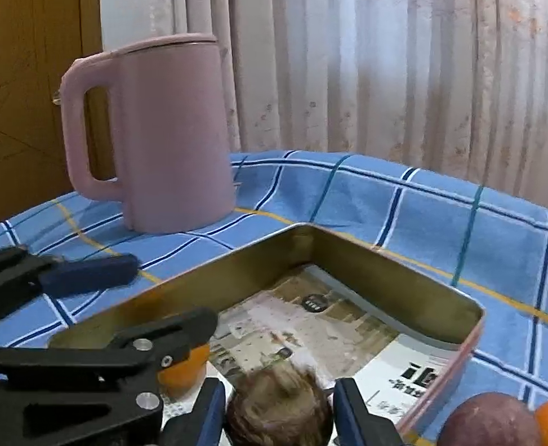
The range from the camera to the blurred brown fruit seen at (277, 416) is 9.3 cm.
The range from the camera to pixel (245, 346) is 20.3 cm.
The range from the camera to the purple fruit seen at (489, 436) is 9.0 cm.
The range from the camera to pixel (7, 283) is 11.8 cm.
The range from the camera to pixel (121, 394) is 8.4 cm.
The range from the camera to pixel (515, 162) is 134.8 cm.
